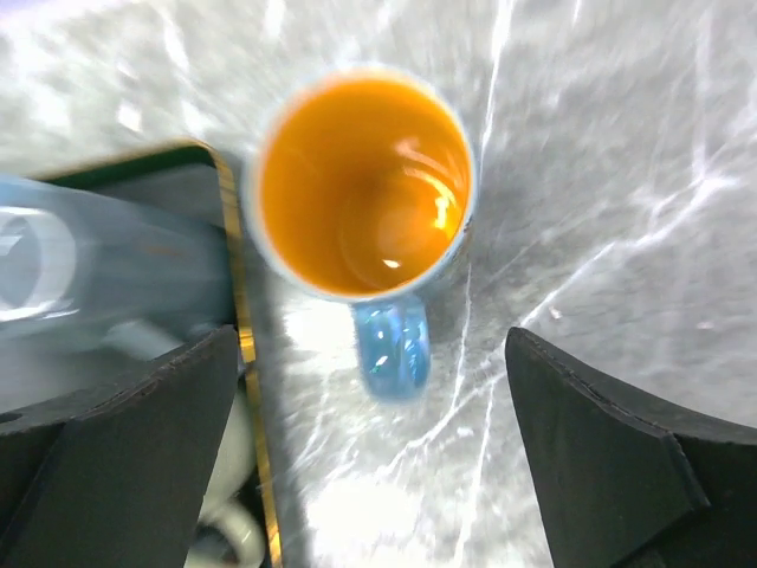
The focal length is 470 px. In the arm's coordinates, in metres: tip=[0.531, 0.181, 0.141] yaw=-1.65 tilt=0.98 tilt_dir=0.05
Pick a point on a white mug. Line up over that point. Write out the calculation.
White mug: pixel (221, 514)
Going straight down, the gripper lands at: (386, 337)
Offset right in the image ≈ -0.110 m
Offset up in the image ≈ -0.099 m
Image right, in the arm's axes = (cos(yaw), sin(yaw)) = (cos(-1.65), sin(-1.65)) = (-0.079, -0.997)
Image up, in the arm's axes = (-sin(yaw), cos(yaw)) = (0.997, -0.079)
Move = offset right × image right + offset up × image up = -0.110 × (-0.079, -0.997) + (-0.099) × (0.997, -0.079) = (-0.090, 0.117) m
Goal = tip + move = (0.531, 0.181) + (-0.090, 0.117) = (0.441, 0.298) m
Distance to move = √((-0.090)² + 0.117²) = 0.148 m
Lined up already (within 0.02 m)? 0.148 ≥ 0.02, so no
